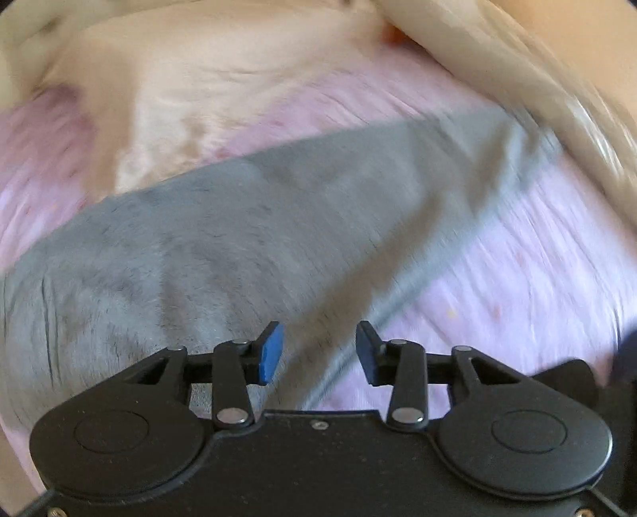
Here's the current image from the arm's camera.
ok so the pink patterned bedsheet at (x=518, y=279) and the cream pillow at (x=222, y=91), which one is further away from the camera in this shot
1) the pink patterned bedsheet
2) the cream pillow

2

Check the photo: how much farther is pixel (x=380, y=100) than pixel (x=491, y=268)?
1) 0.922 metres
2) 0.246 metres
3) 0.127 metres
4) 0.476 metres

3

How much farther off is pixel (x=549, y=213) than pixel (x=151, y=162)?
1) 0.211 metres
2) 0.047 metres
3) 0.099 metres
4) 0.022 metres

2

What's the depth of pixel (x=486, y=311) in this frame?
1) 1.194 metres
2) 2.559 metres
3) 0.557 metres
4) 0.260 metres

4

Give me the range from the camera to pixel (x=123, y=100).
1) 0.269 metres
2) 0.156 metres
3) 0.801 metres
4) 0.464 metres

1

